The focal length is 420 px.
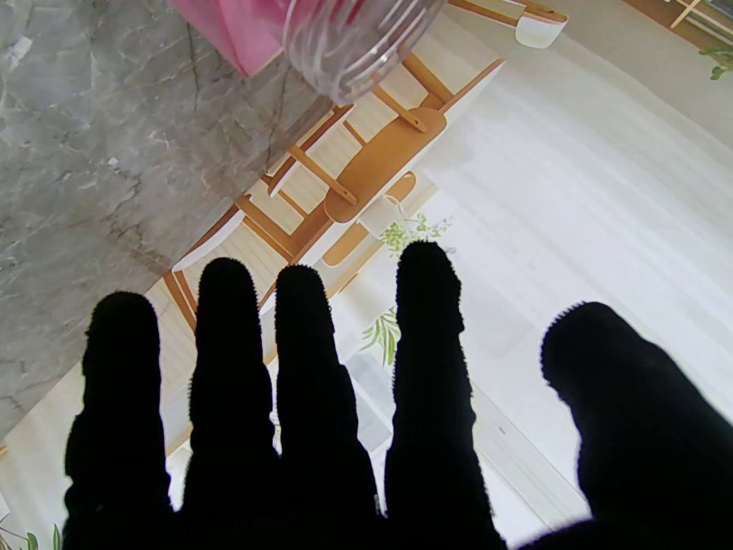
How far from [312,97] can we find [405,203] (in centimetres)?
15.9

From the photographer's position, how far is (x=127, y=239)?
1.249ft

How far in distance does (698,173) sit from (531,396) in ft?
0.93

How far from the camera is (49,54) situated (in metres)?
0.18

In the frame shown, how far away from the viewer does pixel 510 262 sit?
46.1 centimetres

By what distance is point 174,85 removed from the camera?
26.4 centimetres

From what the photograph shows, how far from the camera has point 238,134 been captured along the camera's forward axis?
39.0 cm

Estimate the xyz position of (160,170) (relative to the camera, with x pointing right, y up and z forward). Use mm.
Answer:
(-169, 86, 333)

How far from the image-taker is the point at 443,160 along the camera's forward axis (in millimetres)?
492

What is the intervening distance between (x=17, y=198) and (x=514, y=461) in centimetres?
47.5

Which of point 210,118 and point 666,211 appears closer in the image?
point 210,118

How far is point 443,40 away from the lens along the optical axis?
0.52 m

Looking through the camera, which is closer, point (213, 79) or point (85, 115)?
point (85, 115)

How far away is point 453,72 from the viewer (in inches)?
20.05

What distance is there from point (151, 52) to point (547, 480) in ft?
1.62

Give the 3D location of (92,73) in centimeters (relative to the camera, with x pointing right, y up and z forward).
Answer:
(-14.2, 10.4, 20.7)

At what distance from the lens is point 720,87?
0.45 meters

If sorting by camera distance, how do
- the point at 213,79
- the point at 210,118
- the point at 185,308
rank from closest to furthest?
the point at 213,79
the point at 210,118
the point at 185,308

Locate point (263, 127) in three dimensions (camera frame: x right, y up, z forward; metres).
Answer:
(-0.106, 0.151, 0.424)

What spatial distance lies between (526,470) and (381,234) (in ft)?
0.96

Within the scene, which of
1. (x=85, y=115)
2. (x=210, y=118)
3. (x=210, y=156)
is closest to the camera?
(x=85, y=115)

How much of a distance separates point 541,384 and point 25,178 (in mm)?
462

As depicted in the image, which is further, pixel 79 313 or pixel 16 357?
pixel 79 313
